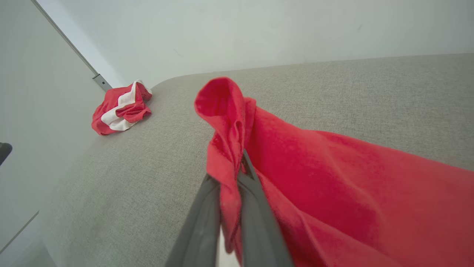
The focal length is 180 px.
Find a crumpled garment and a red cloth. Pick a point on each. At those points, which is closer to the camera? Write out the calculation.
Crumpled garment: pixel (118, 109), depth ≈ 38.2 cm
Red cloth: pixel (333, 185), depth ≈ 13.8 cm
Comparison: 13.8 < 38.2
Answer: red cloth
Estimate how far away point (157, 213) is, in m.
0.216
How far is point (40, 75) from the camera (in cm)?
75.3
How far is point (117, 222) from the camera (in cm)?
23.5
